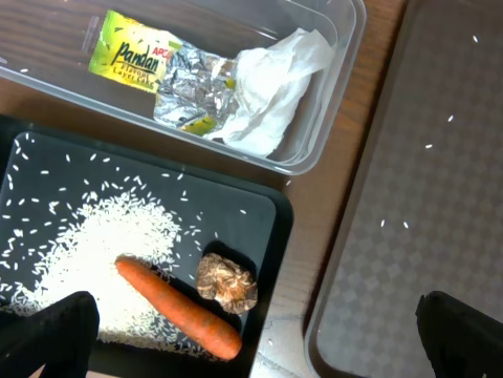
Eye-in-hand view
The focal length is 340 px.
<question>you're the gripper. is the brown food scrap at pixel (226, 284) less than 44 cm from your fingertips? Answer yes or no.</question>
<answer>yes</answer>
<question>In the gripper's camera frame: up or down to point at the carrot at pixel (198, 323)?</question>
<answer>That's a move down.</answer>
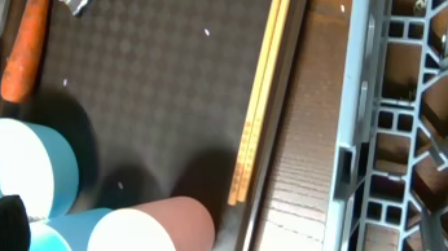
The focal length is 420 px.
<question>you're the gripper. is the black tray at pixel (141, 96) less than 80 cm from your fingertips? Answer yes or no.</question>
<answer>yes</answer>
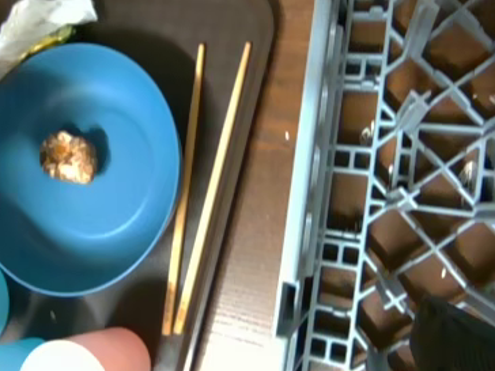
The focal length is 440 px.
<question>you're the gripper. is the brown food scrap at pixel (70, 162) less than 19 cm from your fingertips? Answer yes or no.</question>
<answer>no</answer>
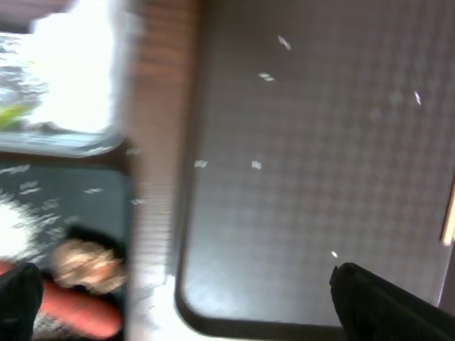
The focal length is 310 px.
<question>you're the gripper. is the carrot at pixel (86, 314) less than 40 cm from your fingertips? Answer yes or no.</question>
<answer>yes</answer>
